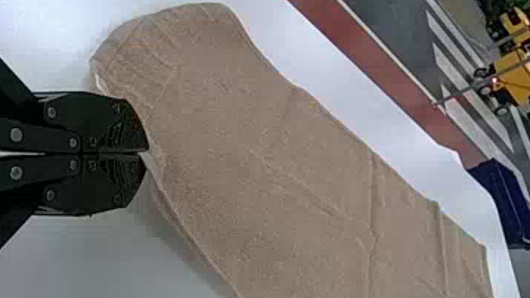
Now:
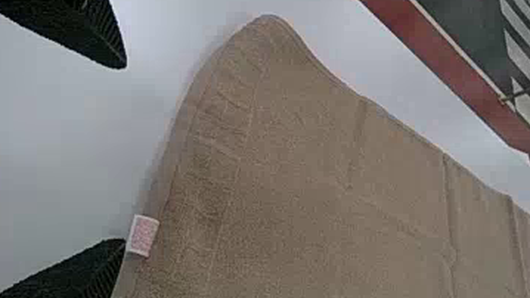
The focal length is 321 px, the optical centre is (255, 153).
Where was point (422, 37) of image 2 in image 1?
[362, 47]
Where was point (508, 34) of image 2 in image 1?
[436, 46]
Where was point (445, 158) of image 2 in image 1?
[373, 156]
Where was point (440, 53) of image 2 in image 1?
[378, 62]
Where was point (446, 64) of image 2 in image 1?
[384, 72]
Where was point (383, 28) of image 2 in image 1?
[314, 36]
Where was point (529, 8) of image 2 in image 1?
[451, 22]
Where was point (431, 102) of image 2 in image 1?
[361, 104]
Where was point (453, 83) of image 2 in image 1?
[391, 89]
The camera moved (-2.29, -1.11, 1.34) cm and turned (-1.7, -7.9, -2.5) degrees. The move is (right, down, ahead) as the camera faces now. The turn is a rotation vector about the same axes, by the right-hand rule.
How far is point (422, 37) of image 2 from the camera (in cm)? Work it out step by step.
Same point in image 1: (362, 47)
Lens distortion: small
With the camera's turn undone = (362, 47) rotated by (1.7, 7.9, 2.5) degrees = (421, 36)
Parallax in x = 421 − 422 = -1 px, too small to triangulate
Estimated depth ≈ 263.3 cm
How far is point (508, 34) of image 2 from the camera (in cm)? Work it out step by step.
Same point in image 1: (436, 46)
Lens distortion: small
With the camera's turn undone = (436, 46) rotated by (1.7, 7.9, 2.5) degrees = (508, 34)
Parallax in x = 508 − 508 = 0 px, too small to triangulate
Estimated depth ≈ 405.3 cm
